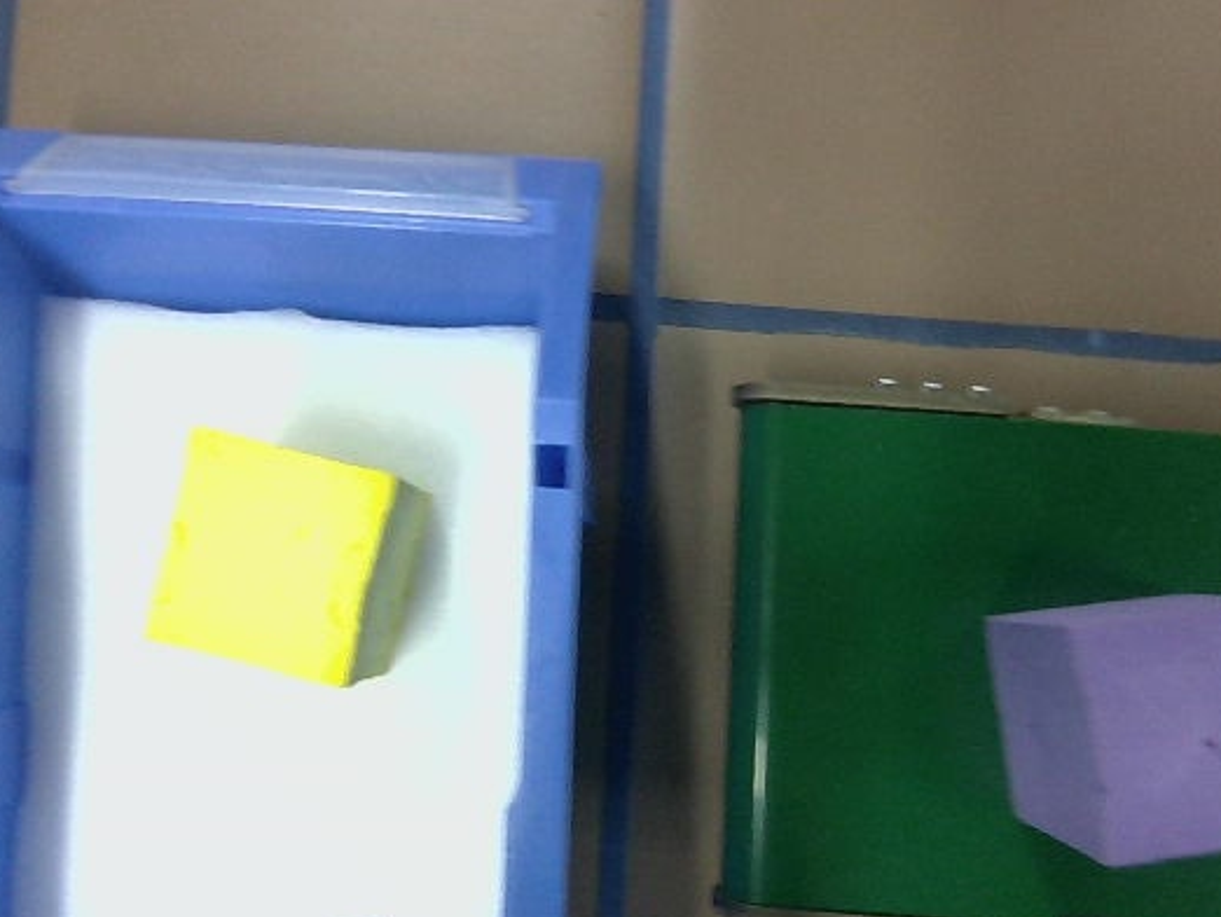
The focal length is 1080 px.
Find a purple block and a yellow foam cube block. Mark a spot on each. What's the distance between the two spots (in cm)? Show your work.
Purple block: at (1159, 716), depth ~ 28.1 cm
Yellow foam cube block: at (279, 557), depth ~ 30.2 cm
Offset across the image ~ 23.9 cm
Depth offset = 30.2 - 28.1 = 2.1 cm
Distance = sqrt(offset across the image**2 + depth offset**2) = sqrt(23.9**2 + 2.1**2) = 24.0 cm
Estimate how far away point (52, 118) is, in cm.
39.5
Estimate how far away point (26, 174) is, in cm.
32.4
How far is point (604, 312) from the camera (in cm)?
39.2
